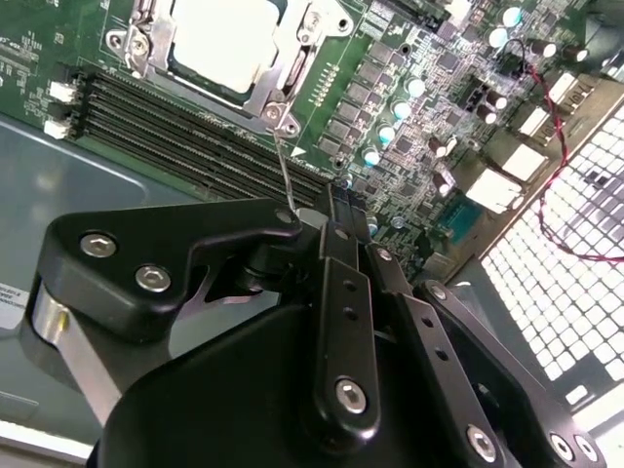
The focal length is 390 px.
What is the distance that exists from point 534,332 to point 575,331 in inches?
0.68

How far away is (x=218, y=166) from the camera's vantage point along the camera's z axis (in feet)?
0.708

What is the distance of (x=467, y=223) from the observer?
22.1 cm

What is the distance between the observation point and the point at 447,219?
0.229m

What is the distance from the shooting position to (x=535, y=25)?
0.583ft

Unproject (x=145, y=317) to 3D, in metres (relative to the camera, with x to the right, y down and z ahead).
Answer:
(-0.028, 0.015, 0.067)

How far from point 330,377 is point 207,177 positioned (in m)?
0.177

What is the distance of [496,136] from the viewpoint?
0.200 meters

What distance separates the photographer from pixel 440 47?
0.184m

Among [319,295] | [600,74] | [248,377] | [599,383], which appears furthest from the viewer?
[600,74]

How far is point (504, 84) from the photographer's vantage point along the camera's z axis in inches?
7.49

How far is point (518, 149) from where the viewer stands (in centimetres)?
18.1

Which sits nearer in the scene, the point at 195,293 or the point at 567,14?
the point at 195,293

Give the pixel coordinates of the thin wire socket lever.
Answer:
(284, 171)

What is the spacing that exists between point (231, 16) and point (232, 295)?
133mm

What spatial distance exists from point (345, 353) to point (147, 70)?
17.9 centimetres

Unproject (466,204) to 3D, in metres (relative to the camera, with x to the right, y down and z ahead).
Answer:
(0.089, -0.016, 0.219)

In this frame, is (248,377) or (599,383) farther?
(599,383)
